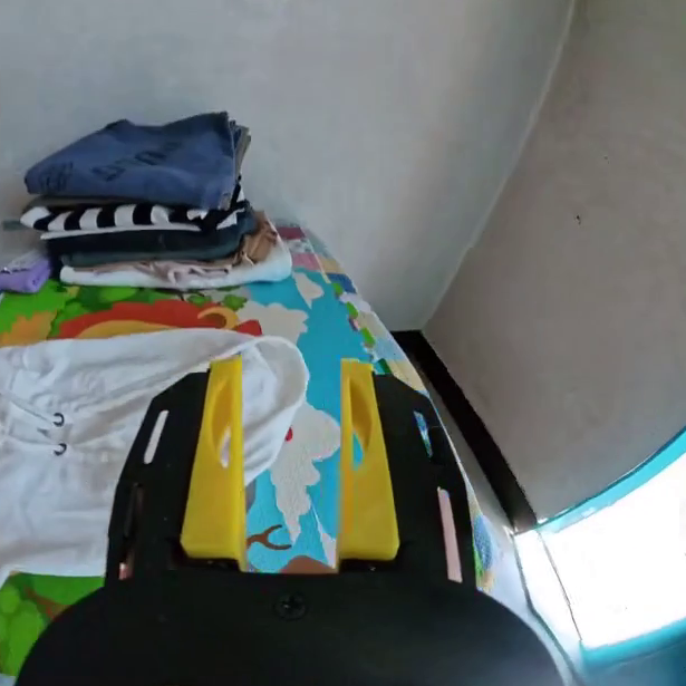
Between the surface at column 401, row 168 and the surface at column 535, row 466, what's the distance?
51.9 in

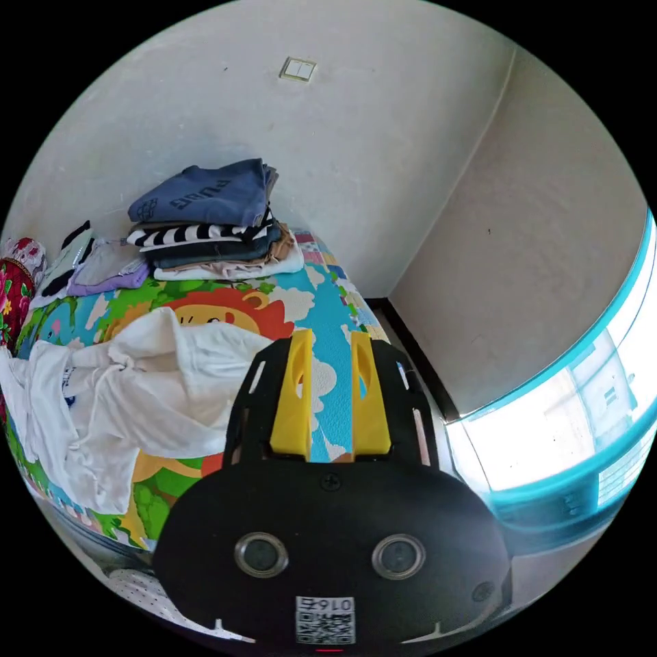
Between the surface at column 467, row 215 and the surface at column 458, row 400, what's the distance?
50.6 in

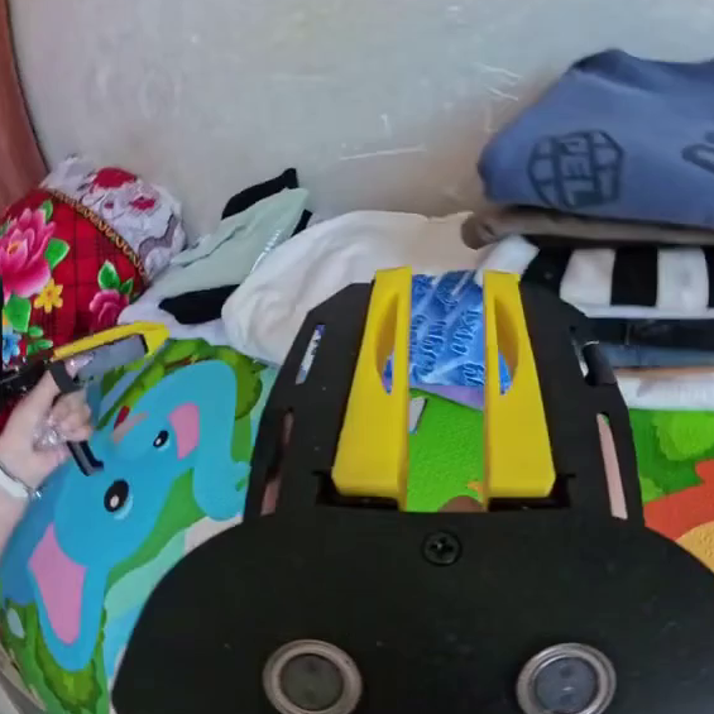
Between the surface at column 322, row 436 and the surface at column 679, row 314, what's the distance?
9.7 in

